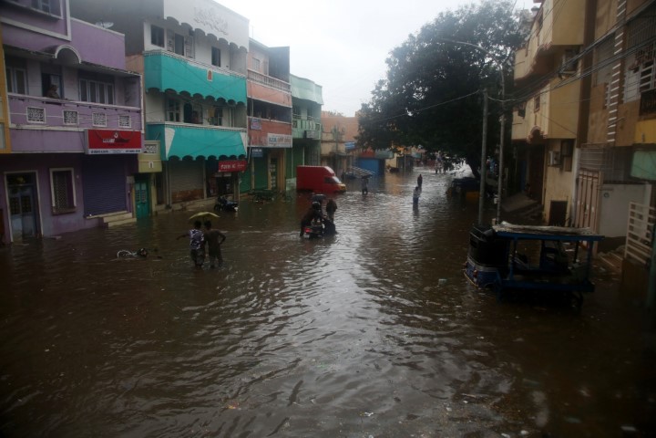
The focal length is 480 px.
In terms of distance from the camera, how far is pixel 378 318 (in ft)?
32.2

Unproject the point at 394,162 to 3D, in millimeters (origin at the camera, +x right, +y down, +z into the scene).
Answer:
(10990, -9196, 79188)

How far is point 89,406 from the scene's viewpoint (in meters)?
6.26

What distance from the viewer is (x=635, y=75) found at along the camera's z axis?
1235 cm

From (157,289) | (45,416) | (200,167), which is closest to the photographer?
(45,416)

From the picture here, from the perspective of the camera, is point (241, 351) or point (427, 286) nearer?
point (241, 351)

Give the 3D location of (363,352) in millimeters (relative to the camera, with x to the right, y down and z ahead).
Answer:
(604, 2239, 8094)

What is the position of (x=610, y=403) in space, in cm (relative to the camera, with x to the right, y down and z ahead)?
(376, 245, 642)

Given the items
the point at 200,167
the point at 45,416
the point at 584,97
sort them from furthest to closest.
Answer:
the point at 200,167, the point at 584,97, the point at 45,416

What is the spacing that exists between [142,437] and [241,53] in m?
28.5

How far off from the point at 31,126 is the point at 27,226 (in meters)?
3.82

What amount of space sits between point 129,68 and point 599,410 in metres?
23.3

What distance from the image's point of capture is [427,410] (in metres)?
6.25

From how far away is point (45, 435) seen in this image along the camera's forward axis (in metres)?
5.62

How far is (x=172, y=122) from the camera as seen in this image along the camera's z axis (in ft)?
77.9

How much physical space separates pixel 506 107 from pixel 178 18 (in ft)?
53.4

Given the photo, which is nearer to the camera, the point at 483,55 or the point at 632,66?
the point at 632,66

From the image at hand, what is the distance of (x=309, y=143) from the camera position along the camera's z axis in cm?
4728

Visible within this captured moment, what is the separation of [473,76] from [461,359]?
1213 inches

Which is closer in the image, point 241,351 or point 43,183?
point 241,351

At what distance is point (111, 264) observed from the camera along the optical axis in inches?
555

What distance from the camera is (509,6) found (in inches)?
1373

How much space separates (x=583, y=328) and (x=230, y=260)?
32.1 feet
